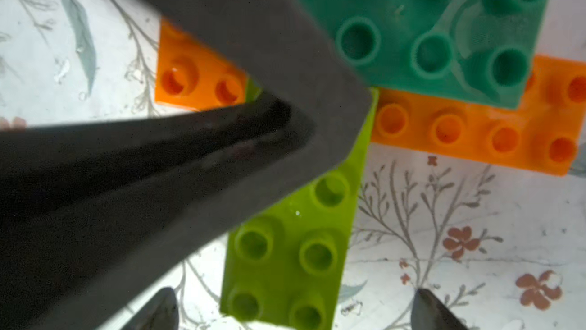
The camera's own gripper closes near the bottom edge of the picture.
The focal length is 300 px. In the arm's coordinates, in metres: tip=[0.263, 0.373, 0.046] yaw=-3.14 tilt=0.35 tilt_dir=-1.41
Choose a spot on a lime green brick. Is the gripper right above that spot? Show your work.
Lime green brick: at (288, 255)
Where the gripper would land: (300, 262)
Offset right in the picture ≈ -0.001 m
Offset up in the picture ≈ 0.023 m
Picture right, in the arm's axes = (cos(yaw), sin(yaw)) = (cos(-3.14), sin(-3.14)) = (-1.000, -0.002)
Picture up, in the arm's axes = (-sin(yaw), cos(yaw)) = (0.002, -1.000)
Move = offset right × picture right + offset up × picture up = -0.001 × (-1.000, -0.002) + 0.023 × (0.002, -1.000) = (0.001, -0.023) m
Goal = tip + move = (0.263, 0.373) + (0.001, -0.023) = (0.264, 0.350) m
Length of the move = √(0.001² + (-0.023)²) = 0.023 m
Lined up (within 0.02 m)? 0.023 ≥ 0.02, so no
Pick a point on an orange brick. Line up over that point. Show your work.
Orange brick: at (474, 134)
Where the gripper would land: (300, 262)
Offset right in the picture ≈ 0.053 m
Offset up in the picture ≈ 0.051 m
Picture right, in the arm's axes = (cos(yaw), sin(yaw)) = (cos(-3.14), sin(-3.14)) = (-1.000, -0.002)
Picture up, in the arm's axes = (-sin(yaw), cos(yaw)) = (0.002, -1.000)
Move = offset right × picture right + offset up × picture up = 0.053 × (-1.000, -0.002) + 0.051 × (0.002, -1.000) = (-0.053, -0.051) m
Goal = tip + move = (0.263, 0.373) + (-0.053, -0.051) = (0.210, 0.322) m
Length of the move = √((-0.053)² + (-0.051)²) = 0.074 m
Lined up to begin with (within 0.02 m)? 0.074 ≥ 0.02, so no
